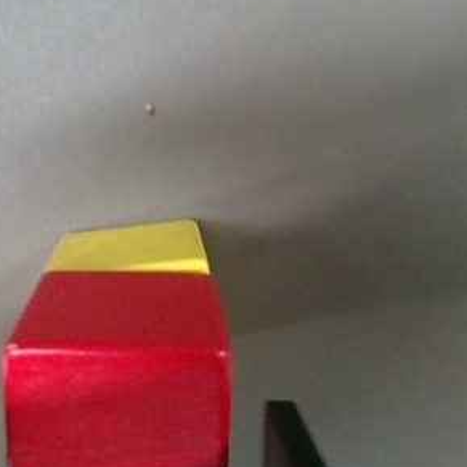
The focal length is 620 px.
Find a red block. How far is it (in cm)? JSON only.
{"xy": [119, 421], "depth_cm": 13.4}
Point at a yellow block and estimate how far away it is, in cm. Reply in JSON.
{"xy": [130, 251], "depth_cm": 20.1}
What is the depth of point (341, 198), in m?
0.23
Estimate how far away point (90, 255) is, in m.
0.20
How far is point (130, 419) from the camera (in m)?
0.13
